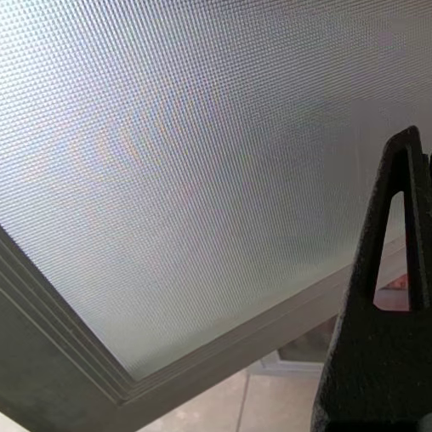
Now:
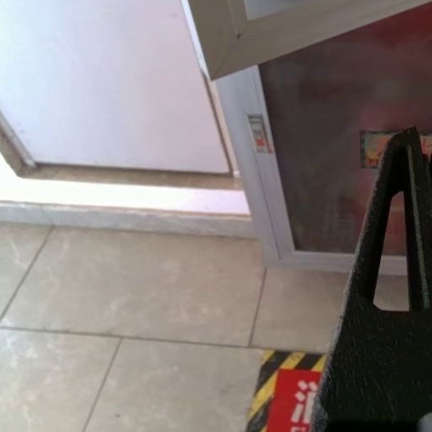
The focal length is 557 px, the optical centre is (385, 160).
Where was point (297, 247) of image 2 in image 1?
[282, 357]
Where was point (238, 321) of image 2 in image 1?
[219, 428]
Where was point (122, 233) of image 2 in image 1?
hidden
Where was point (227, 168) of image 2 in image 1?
hidden
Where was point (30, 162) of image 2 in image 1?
out of view
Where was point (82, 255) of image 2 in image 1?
hidden
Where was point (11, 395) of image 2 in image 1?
out of view
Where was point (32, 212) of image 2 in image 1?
out of view
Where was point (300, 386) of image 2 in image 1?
out of view
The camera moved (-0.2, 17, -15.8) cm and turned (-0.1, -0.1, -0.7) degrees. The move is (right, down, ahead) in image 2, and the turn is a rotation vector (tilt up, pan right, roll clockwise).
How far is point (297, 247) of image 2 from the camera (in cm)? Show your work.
Same point in image 1: (282, 357)
Lens distortion: small
Without the rotation = (282, 357) rotated by (0.1, 0.1, 0.7) degrees = (281, 355)
Disparity in y = 355 - 247 = 108 px
Pixels from centre = 355 - 160 = 195 px
Depth = (focal length * move down - pixels from centre * move ahead) / disparity = (557 * 17 - 195 * (-15.8)) / 108 = (9469 - (-3081)) / 108 = 12550 / 108 = 116.2 cm
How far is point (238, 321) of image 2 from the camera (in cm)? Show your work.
Same point in image 1: (219, 428)
Lens distortion: small
Without the rotation = (219, 428) rotated by (0.1, 0.1, 0.7) degrees = (217, 425)
Disparity in y = 425 - 321 = 104 px
Pixels from centre = 425 - 160 = 265 px
Depth = (focal length * move down - pixels from centre * move ahead) / disparity = (557 * 17 - 265 * (-15.8)) / 104 = (9469 - (-4187)) / 104 = 13656 / 104 = 131.3 cm
